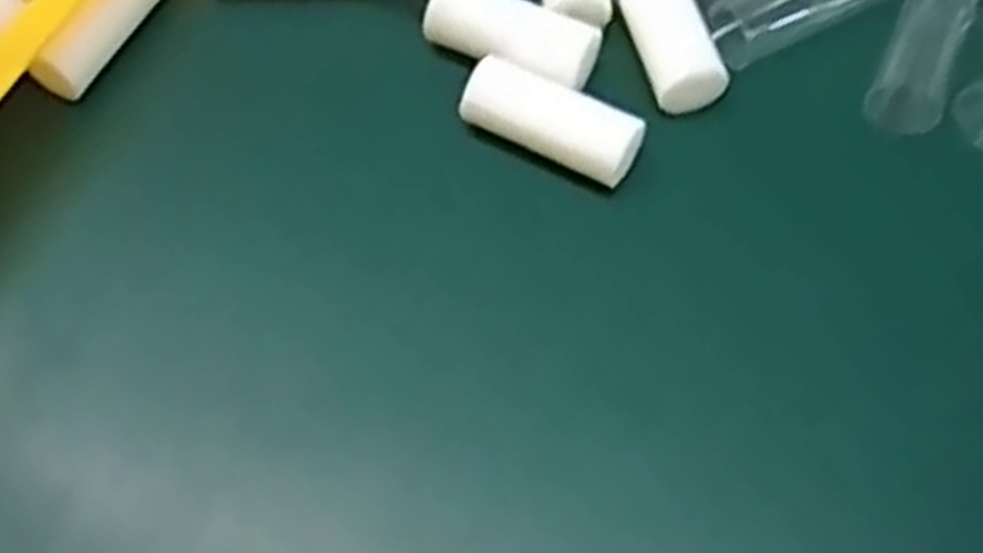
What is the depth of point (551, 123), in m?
0.326
